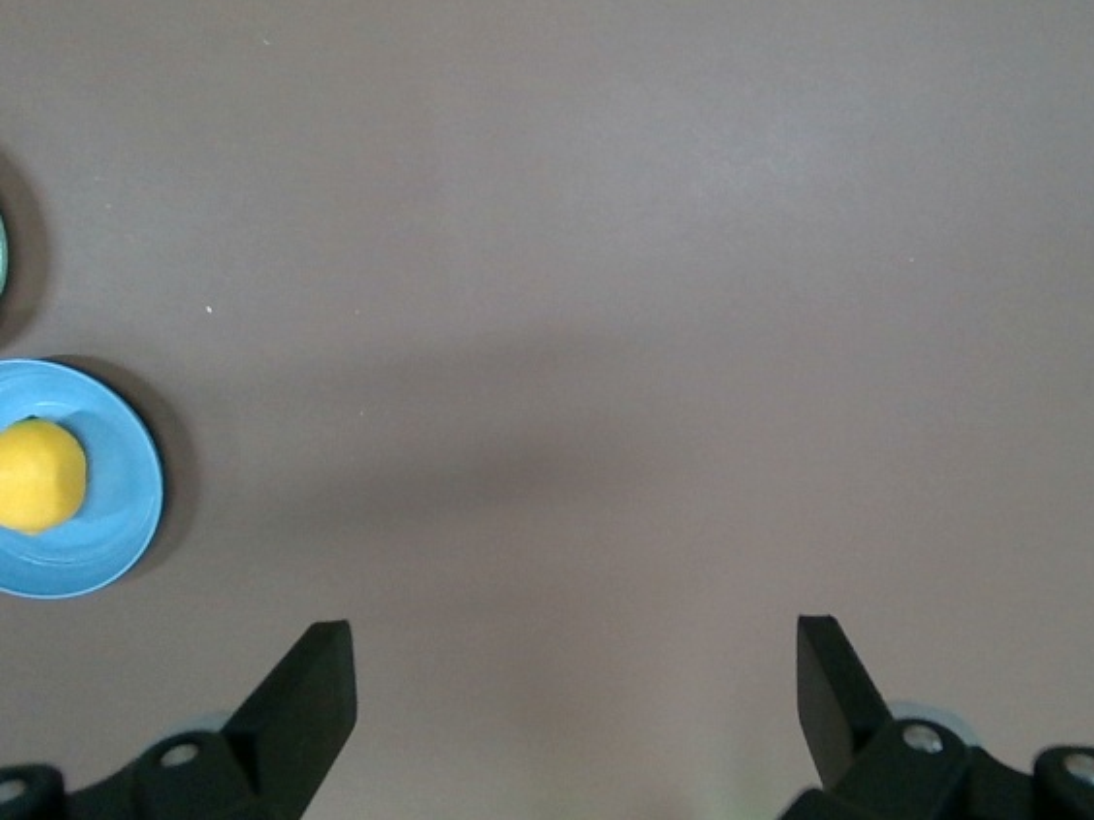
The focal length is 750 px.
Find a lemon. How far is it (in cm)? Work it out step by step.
Location: (39, 477)
Edges: (43, 419), (43, 530)
Apparent size = 530 - 419 = 111 px
Physical size: about 8.5 cm
Distance = focal length * physical size / apparent size = 750 * 8.5 / 111 = 57.4 cm
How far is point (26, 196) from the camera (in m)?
0.577
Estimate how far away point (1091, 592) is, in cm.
63.6
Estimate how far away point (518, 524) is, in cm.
62.3
